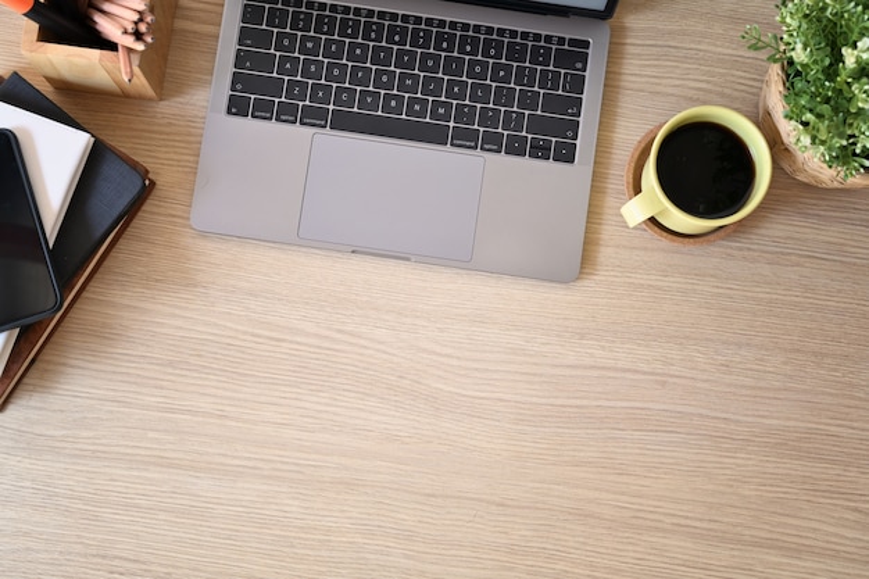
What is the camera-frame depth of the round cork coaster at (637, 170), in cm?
80.8
